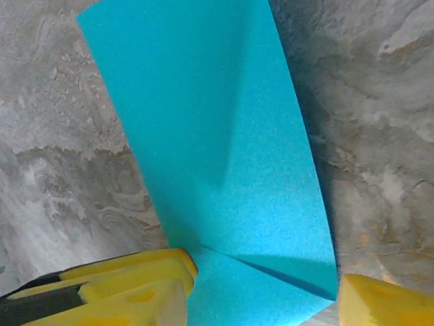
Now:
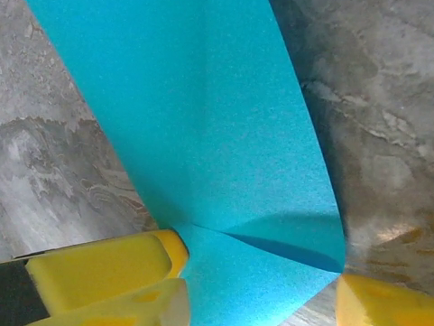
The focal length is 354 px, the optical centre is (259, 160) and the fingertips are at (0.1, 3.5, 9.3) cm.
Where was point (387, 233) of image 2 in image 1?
[345, 241]
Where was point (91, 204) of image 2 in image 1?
[102, 225]
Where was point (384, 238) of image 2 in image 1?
[343, 245]
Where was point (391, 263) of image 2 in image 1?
[349, 265]
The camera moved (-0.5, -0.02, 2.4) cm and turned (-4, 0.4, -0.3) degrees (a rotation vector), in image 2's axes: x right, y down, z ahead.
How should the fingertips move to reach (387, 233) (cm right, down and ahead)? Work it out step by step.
In image 1: (345, 241)
Lens distortion: small
Corrected for the turn = (345, 241) rotated by (4, -0.4, 0.3) degrees = (341, 216)
Shift in x = 341 - 387 = -46 px
Pixels from centre = 341 - 259 = 82 px
Depth = (focal length * move right - pixels from centre * move ahead) / shift = (354 * (-0.5) - 82 * 2.4) / (-46) = (-177 - 196.8) / (-46) = -373.8 / (-46) = 8.1 cm
Right of the camera = (x - centre x) * depth / focal length = (387 - 259) * 8.1 / 354 = 2.9 cm
Down from the camera = (y - centre y) * depth / focal length = (233 - 160) * 8.1 / 354 = 1.7 cm
From the fingertips = (right, down, depth) - fingertips = (2.9, 1.7, 8.1) - (0.1, 3.5, 9.3) = (2.8, -1.8, -1.2) cm
Would the fingertips close on that exact spot? no
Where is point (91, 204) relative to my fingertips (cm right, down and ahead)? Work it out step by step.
In image 1: (102, 225)
Lens distortion: small
Corrected for the turn = (102, 225) rotated by (4, -0.4, 0.3) degrees = (100, 199)
Shift in x = 100 - 91 = 9 px, too small to triangulate
Depth ≈ 21.0 cm
Right of the camera = (x - centre x) * depth / focal length = (91 - 259) * 21.0 / 354 = -10.0 cm
Down from the camera = (y - centre y) * depth / focal length = (204 - 160) * 21.0 / 354 = 2.6 cm
From the fingertips = (right, down, depth) - fingertips = (-10.0, 2.6, 21.0) - (0.1, 3.5, 9.3) = (-10.1, -0.9, 11.7) cm
Would the fingertips close on that exact spot? no
